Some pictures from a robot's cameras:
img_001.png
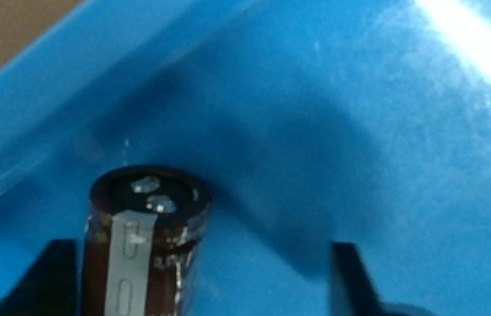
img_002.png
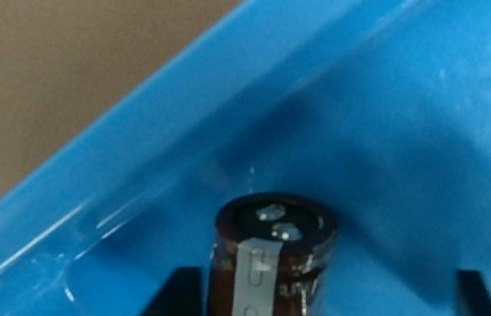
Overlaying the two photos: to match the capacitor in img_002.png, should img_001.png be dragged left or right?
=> Right.
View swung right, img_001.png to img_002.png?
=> No.
